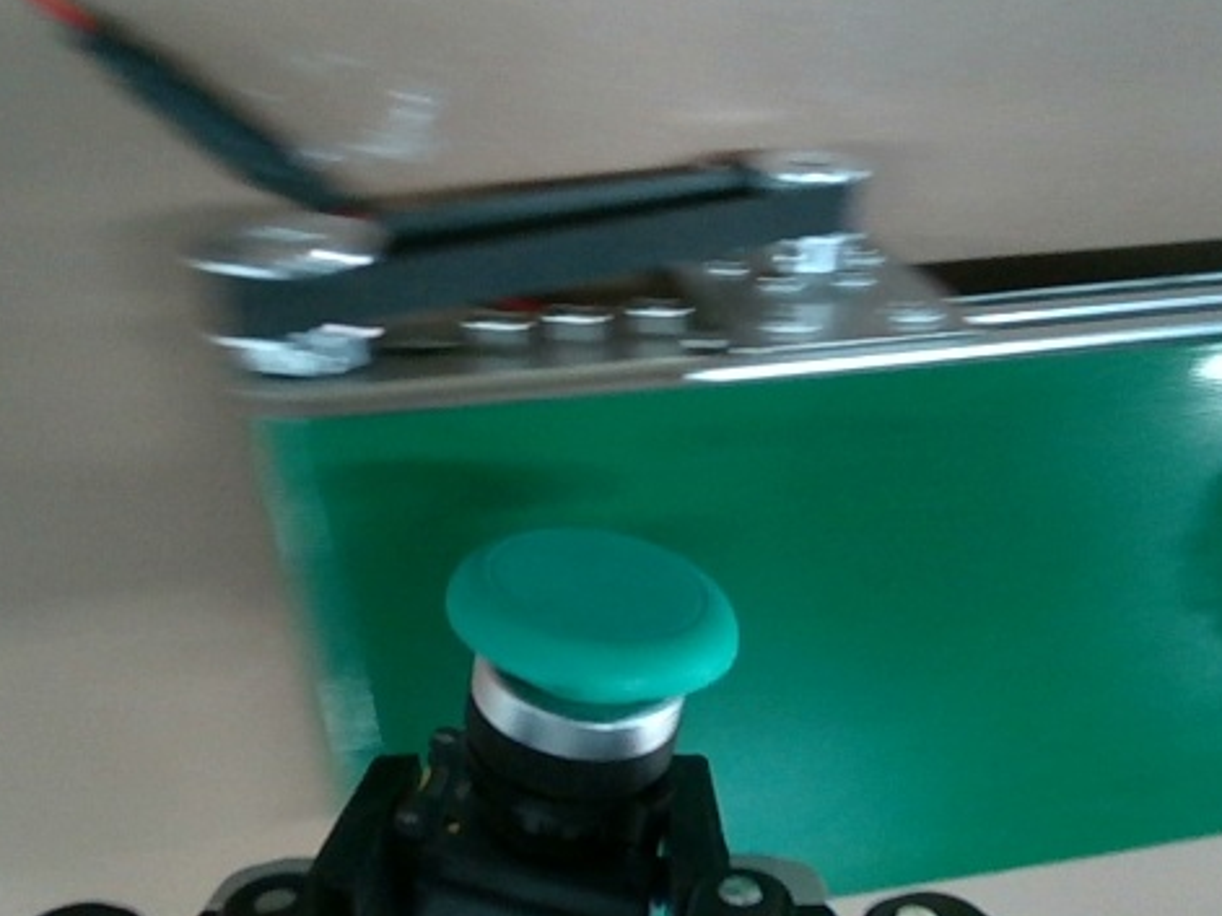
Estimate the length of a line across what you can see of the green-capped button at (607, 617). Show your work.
Real span ≈ 4.1 cm
Edges: (450, 617), (732, 617)
Span in the image = 732 - 450 = 282 px
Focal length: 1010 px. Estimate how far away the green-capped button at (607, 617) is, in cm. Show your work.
Distance = focal length × real span / span in the image = 1010 × 4.1 / 282 = 14.7 cm
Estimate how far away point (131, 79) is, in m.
0.201
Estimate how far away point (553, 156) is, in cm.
22.3
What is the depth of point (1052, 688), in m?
0.227
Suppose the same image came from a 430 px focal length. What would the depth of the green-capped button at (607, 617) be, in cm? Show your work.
Distance = focal length × real span / span in the image = 430 × 4.1 / 282 = 6.3 cm
